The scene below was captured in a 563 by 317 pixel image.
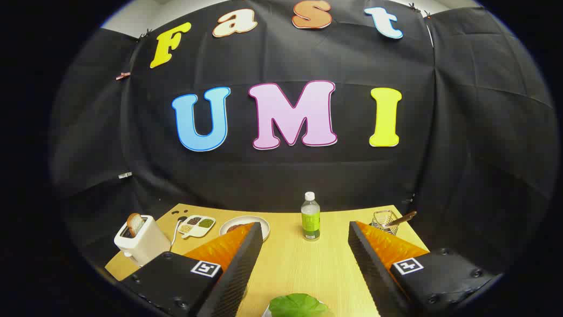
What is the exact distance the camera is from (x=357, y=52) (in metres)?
0.626

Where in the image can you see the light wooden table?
(291,264)

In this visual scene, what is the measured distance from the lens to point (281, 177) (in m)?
0.808

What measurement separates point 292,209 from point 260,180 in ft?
0.759

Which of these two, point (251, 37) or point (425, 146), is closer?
point (251, 37)

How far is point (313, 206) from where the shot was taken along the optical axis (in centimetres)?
52.5

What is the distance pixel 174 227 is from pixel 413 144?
1.271 m

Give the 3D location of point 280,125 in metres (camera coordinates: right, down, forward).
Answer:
(-0.005, -0.163, 0.743)

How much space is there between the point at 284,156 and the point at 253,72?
1.495 ft

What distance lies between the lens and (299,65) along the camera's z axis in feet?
2.195

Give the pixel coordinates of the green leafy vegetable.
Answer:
(298, 309)

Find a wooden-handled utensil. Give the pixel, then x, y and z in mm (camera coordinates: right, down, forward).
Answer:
(403, 219), at (363, 220, 416)

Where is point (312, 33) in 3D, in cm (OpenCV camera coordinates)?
(11.5, -67.1, 61.8)

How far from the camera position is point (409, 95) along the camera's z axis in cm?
65.0

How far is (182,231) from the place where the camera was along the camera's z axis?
619mm

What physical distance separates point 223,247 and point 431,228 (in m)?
1.121

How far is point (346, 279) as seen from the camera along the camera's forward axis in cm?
35.5

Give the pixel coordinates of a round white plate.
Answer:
[265,230]

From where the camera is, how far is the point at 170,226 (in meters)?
0.669

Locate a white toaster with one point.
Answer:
[140,240]

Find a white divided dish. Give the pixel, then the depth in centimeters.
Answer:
(196,225), 67.2 centimeters

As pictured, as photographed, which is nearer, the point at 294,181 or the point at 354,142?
the point at 354,142
